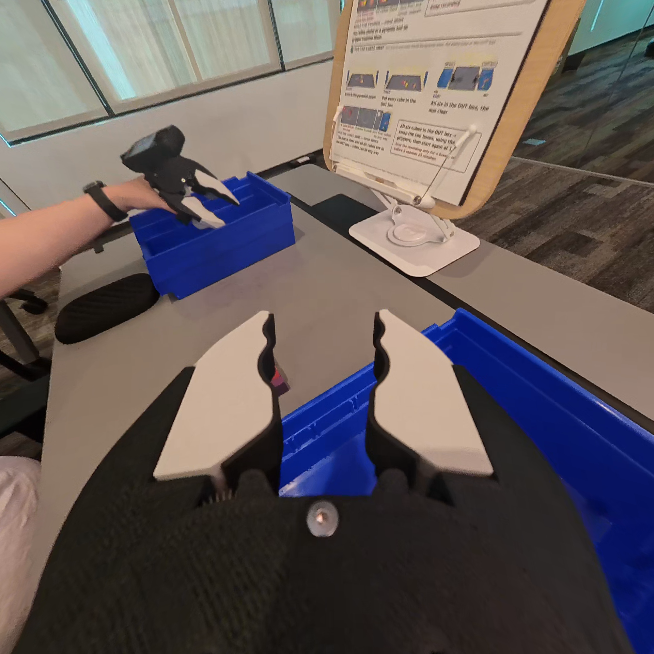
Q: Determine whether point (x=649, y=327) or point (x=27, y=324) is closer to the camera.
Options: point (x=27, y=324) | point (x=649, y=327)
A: point (x=649, y=327)
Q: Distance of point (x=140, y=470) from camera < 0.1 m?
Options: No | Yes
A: Yes
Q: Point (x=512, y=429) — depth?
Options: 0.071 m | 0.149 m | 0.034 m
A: 0.071 m
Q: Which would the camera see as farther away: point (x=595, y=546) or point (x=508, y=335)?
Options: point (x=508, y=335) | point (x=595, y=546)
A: point (x=508, y=335)
